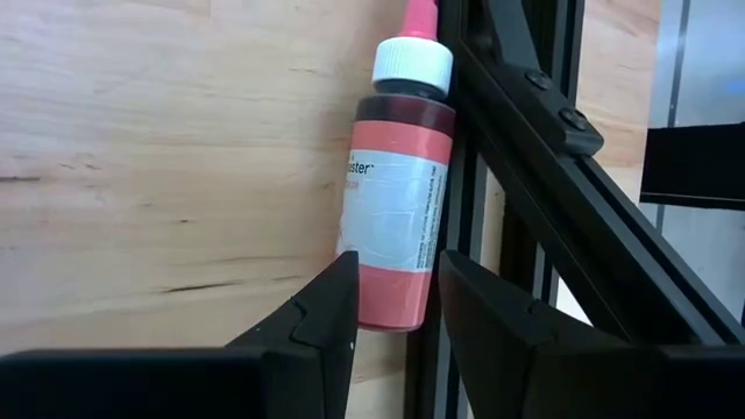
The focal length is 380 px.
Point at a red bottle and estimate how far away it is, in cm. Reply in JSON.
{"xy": [399, 208], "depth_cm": 12.6}
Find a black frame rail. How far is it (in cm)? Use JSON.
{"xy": [513, 139], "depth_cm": 12.1}
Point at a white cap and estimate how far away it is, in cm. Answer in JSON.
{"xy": [412, 61], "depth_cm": 13.4}
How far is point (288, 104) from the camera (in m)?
0.142
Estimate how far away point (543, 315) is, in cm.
6.8
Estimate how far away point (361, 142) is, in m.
0.132
